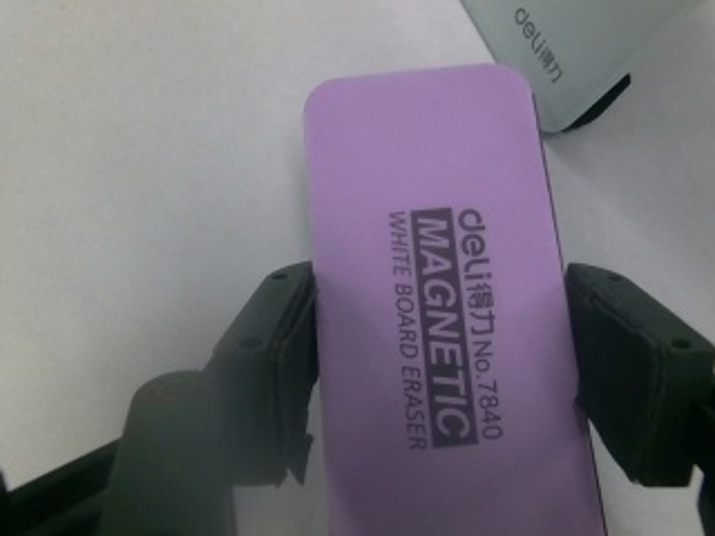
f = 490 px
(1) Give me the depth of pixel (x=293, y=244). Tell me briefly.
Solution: Looking through the camera, pixel (x=293, y=244) is about 0.128 metres away.
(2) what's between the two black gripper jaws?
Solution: the purple whiteboard eraser
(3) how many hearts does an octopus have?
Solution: three
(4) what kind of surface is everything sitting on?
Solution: A plain, whitish flat surface.
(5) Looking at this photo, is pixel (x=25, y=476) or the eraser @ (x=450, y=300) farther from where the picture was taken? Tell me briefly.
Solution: Measured from the camera, the farther of pixel (x=25, y=476) and the eraser @ (x=450, y=300) is pixel (x=25, y=476).
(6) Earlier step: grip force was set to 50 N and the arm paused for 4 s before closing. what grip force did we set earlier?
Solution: 50 N
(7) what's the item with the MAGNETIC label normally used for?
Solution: wiping marker off whiteboards
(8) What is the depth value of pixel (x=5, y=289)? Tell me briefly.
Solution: From the lens, pixel (x=5, y=289) is about 0.132 metres away.
